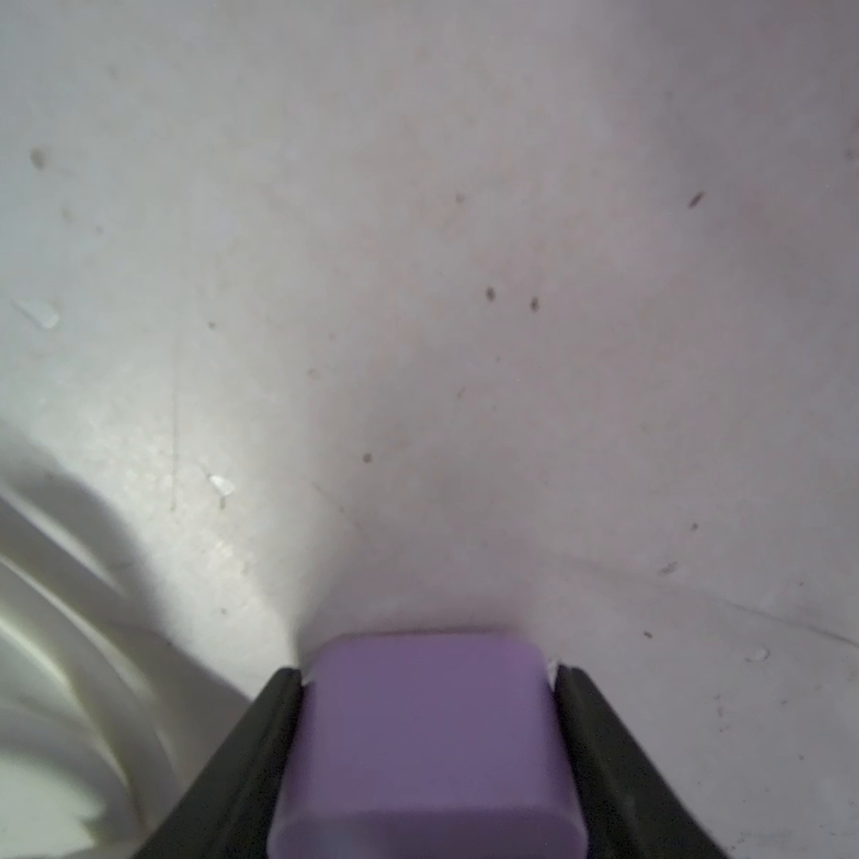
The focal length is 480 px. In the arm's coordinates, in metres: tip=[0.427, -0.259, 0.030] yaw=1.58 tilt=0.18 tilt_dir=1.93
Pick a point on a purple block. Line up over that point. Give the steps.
Purple block: pixel (425, 751)
Spot straight below the gripper: (435, 695)
Gap right in the image: about -0.005 m
Gap up in the image: about 0.008 m (measured parallel to the ground, though from here the point appears below the landing spot)
Image right, in the arm's axes = (cos(yaw), sin(yaw)) = (cos(1.58), sin(1.58)) = (-0.009, 1.000)
Image up, in the arm's axes = (-sin(yaw), cos(yaw)) = (-1.000, -0.009)
Move = gap right * image right + gap up * image up = -0.005 * (-0.009, 1.000) + 0.008 * (-1.000, -0.009) = (-0.008, -0.005) m
New position = tip + move = (0.427, -0.259) + (-0.008, -0.005) = (0.419, -0.264) m
Length of the move = sqrt((-0.008)^2 + (-0.005)^2) = 0.009 m
Lined up before moving (within 0.02 m)? 0.009 < 0.02, so yes
